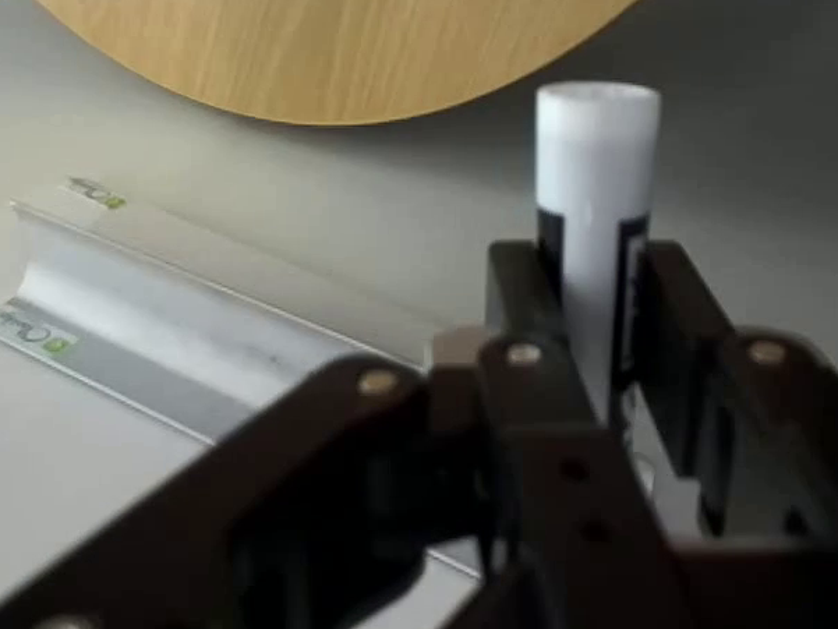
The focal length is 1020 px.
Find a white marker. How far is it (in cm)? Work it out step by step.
Location: (596, 116)
Edges: (539, 250), (638, 259)
Apparent size = √((638 − 539)² + (259 − 250)²) = 99 px
Real size ≈ 1.5 cm
Depth = focal length × real size / apparent size = 1020 × 1.5 / 99 = 15.5 cm
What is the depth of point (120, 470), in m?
0.39
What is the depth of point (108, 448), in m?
0.40
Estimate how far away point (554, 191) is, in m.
0.16
